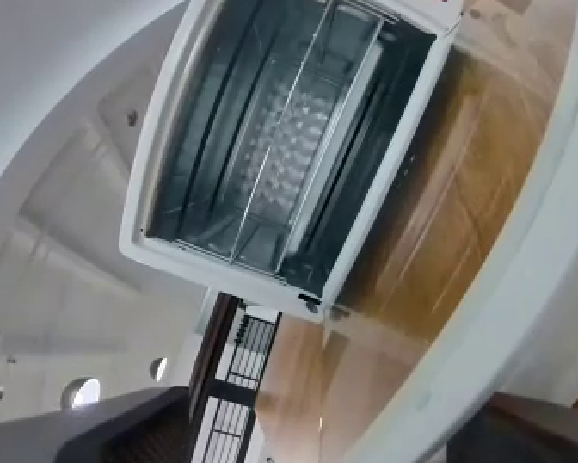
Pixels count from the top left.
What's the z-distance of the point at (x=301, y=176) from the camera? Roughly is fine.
About 48 cm from the camera.

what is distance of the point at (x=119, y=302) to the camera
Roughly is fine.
Roughly 486 cm.

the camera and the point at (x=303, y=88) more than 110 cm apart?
no

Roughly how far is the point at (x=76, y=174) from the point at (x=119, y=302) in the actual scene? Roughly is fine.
I'd say 301 cm.

